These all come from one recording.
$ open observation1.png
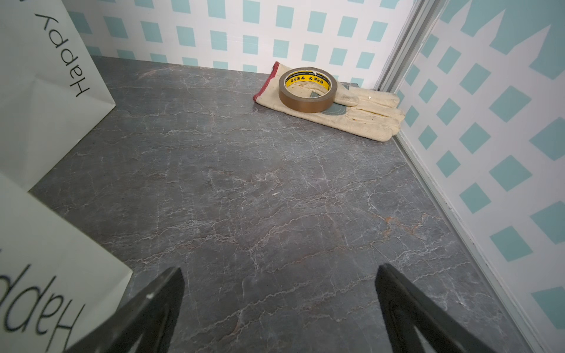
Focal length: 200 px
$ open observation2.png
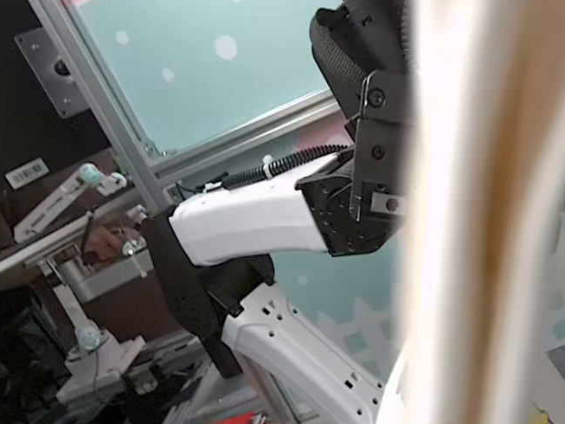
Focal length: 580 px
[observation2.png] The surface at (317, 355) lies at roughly 0.55 meters from the camera.
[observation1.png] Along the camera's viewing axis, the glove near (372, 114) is 0.34 meters out.
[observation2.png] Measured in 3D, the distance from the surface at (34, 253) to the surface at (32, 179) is 0.10 meters.
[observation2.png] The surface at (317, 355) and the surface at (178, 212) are 0.17 meters apart.
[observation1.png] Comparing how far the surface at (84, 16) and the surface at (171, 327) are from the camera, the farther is the surface at (84, 16).
